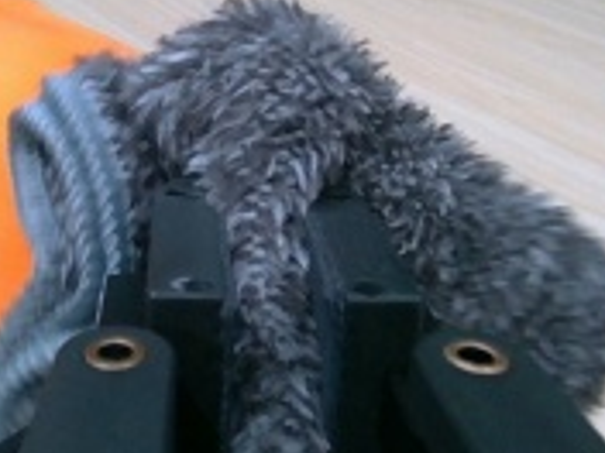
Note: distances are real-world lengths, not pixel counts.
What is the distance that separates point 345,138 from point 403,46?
0.362 m

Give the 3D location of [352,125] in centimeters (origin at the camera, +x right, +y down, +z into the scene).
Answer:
(0.6, -1.3, 9.7)

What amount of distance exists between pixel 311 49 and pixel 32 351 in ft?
0.171

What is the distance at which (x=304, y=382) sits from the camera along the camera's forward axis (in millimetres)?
83

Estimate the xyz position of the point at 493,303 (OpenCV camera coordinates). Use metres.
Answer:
(0.024, 0.010, 0.103)

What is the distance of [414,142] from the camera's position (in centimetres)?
10.1

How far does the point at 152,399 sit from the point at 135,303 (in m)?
0.020

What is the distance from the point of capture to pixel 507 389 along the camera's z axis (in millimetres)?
68

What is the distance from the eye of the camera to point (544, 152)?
14.54 inches

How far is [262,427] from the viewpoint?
8.0cm

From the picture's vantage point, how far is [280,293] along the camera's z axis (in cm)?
8.5

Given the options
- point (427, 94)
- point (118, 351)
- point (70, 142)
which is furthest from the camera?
point (427, 94)

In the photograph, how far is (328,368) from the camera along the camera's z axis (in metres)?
0.081

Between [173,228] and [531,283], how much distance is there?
5.0 cm

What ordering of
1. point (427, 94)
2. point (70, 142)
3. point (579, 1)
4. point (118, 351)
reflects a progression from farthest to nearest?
point (579, 1) > point (427, 94) > point (70, 142) > point (118, 351)

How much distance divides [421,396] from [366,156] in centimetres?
3.8

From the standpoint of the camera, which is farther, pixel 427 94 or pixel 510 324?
pixel 427 94

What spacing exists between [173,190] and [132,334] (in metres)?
0.024

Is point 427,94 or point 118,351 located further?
point 427,94

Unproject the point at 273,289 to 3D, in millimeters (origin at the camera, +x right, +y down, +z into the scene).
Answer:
(-4, 7, 85)

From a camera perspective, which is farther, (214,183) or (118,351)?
(214,183)

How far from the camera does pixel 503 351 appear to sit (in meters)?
0.074

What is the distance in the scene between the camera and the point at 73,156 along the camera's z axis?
0.286 feet
